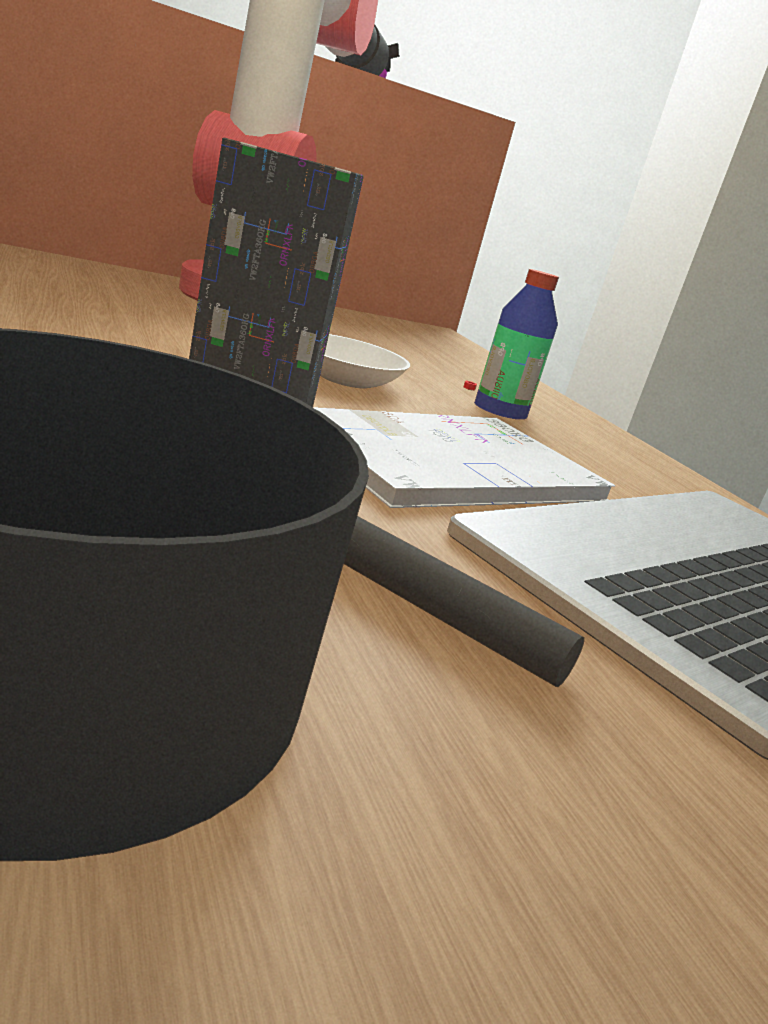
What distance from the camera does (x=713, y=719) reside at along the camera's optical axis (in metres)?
0.340

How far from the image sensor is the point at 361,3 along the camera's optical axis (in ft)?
3.390

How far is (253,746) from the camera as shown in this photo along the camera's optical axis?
0.227 m

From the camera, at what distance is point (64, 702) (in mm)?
180

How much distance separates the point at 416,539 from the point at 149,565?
0.282 m

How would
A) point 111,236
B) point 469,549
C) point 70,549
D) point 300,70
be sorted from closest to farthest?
point 70,549 → point 469,549 → point 300,70 → point 111,236

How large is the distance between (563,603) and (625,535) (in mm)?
126

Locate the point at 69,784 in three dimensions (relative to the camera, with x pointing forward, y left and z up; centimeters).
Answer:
(19.1, 7.7, -6.7)

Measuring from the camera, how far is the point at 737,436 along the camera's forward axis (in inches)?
62.10

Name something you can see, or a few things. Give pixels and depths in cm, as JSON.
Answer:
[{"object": "bottle", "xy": [520, 349], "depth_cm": 74.0}, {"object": "bowl", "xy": [360, 356], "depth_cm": 78.4}]

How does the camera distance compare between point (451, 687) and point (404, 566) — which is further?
point (404, 566)

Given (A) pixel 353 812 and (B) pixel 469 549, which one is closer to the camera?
(A) pixel 353 812

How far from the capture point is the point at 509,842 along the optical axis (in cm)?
24.7

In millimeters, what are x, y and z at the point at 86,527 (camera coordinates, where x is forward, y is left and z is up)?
(334, 128, -7)

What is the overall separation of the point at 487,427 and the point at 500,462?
0.298 ft

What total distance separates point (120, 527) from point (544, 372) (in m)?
2.737

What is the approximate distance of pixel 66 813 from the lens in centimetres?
19.5

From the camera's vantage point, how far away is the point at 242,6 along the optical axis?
7.982 ft
